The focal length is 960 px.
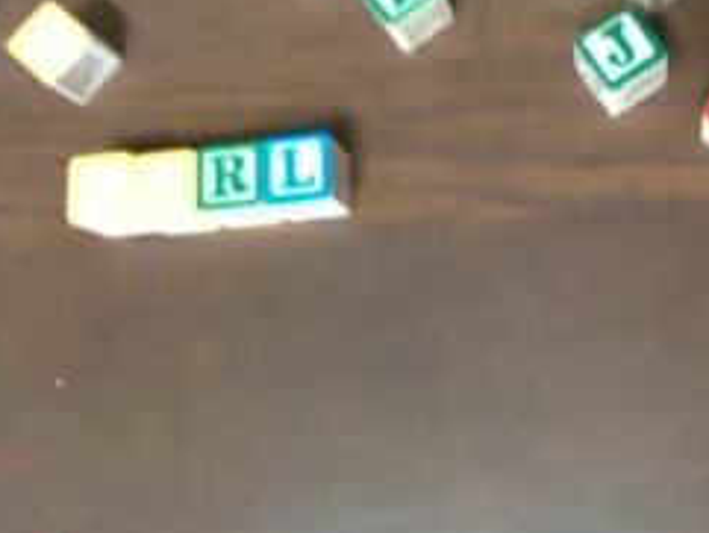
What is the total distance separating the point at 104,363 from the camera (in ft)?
1.537

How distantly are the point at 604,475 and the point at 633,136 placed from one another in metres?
0.149

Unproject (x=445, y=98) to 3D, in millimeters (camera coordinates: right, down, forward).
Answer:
(43, -78, 443)

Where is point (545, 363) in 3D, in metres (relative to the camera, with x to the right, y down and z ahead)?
(0.083, 0.042, 0.407)

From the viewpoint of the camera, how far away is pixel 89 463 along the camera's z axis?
461 millimetres

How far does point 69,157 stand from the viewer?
19.48 inches

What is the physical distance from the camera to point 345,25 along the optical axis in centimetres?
46.5

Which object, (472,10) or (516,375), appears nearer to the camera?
(516,375)

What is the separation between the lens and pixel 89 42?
0.471 m

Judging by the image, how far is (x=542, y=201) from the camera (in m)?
0.420

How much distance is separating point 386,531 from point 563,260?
139 mm

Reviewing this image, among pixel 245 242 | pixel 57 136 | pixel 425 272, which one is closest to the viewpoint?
pixel 425 272

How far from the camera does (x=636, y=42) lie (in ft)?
1.278

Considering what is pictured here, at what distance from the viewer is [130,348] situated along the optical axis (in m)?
0.466

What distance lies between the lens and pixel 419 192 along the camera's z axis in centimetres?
43.8

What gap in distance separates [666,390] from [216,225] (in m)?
0.213

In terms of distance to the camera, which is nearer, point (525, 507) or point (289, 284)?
point (525, 507)

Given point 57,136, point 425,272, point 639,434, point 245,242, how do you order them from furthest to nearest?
point 57,136 > point 245,242 > point 425,272 > point 639,434

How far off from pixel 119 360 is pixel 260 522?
10.1cm

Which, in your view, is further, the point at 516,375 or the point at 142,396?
the point at 142,396

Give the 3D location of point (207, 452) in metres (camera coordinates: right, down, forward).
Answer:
(-0.063, 0.082, 0.446)

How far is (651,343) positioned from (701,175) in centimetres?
7.8

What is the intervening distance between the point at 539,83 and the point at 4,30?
0.901ft
